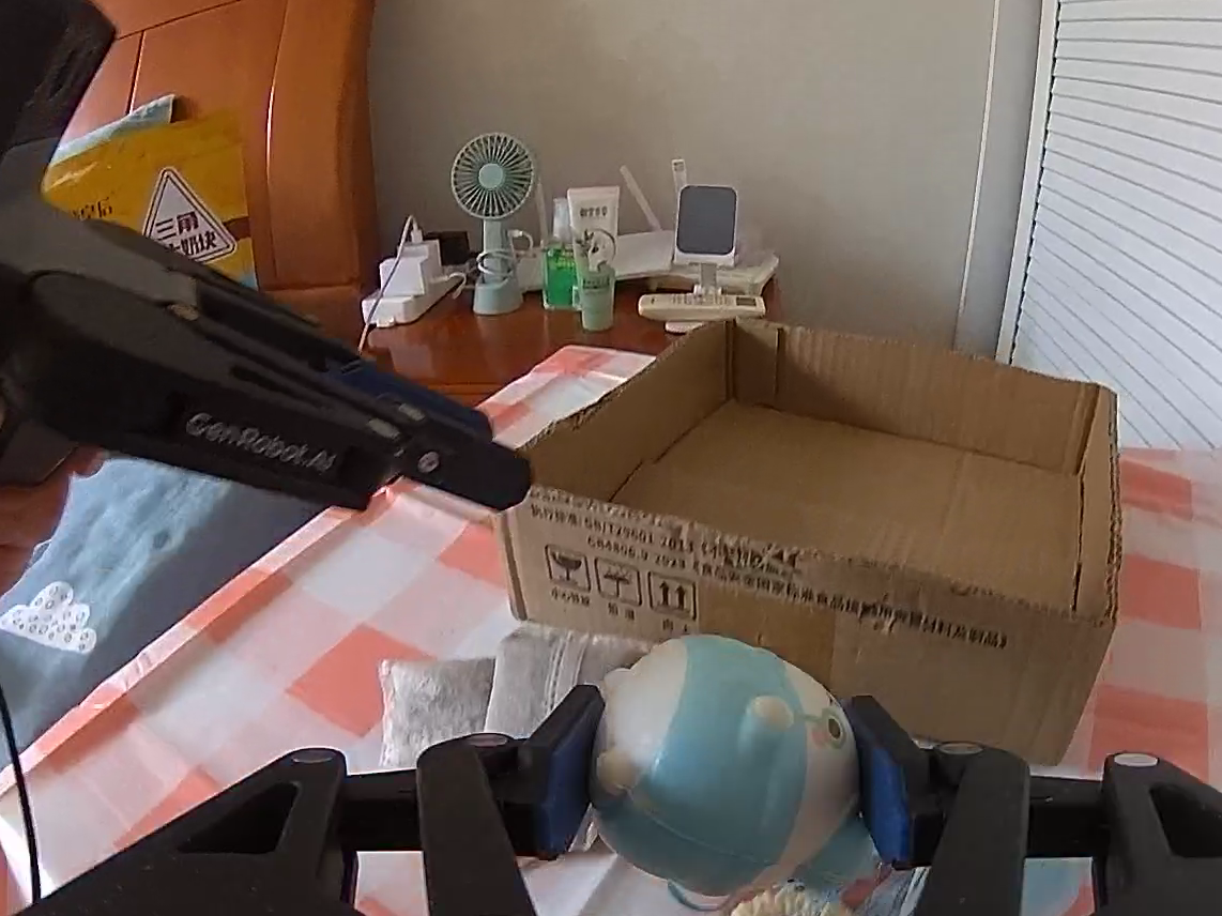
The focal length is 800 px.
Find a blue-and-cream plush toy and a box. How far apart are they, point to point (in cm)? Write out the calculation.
Blue-and-cream plush toy: pixel (727, 773), depth ≈ 10.7 cm
Box: pixel (892, 517), depth ≈ 42.7 cm
Difference across the image ≈ 9.5 cm
Depth difference = 42.7 - 10.7 = 32.0 cm
Total distance = sqrt(difference across the image^2 + depth difference^2) = sqrt(9.5^2 + 32.0^2) = 33.4 cm
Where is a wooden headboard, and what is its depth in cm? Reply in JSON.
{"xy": [245, 10], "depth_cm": 72.0}
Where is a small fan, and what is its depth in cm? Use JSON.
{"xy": [494, 169], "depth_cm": 82.2}
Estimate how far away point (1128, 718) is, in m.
0.314
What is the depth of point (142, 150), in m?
0.548
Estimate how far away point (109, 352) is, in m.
0.105
